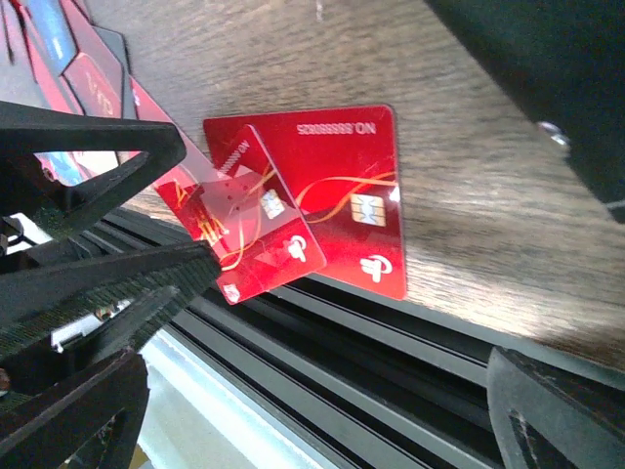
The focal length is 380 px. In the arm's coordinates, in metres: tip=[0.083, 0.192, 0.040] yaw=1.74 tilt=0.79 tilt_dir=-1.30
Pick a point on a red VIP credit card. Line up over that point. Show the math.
Red VIP credit card: pixel (241, 210)
Going straight down, the gripper lands at: (408, 299)
Gap right in the image ≈ -0.069 m
Gap up in the image ≈ 0.011 m
Image right, in the arm's axes = (cos(yaw), sin(yaw)) = (cos(1.74), sin(1.74)) = (-0.168, 0.986)
Image up, in the arm's axes = (-sin(yaw), cos(yaw)) = (-0.986, -0.168)
Move = gap right × image right + gap up × image up = -0.069 × (-0.168, 0.986) + 0.011 × (-0.986, -0.168) = (0.001, -0.070) m
New position = tip + move = (0.083, 0.192) + (0.001, -0.070) = (0.084, 0.122) m
Distance to move = √(0.001² + (-0.070)²) = 0.070 m
Lined up to begin with (within 0.02 m)? 0.070 ≥ 0.02, so no
